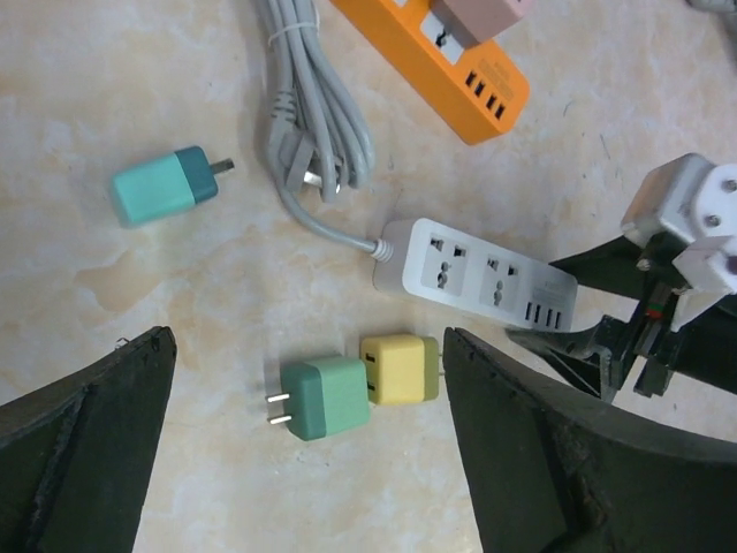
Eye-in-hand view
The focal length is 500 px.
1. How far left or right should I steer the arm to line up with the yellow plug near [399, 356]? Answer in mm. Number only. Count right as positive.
56
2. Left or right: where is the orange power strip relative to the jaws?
right
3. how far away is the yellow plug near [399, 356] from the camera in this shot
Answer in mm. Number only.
305
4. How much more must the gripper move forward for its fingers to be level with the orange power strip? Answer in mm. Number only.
225
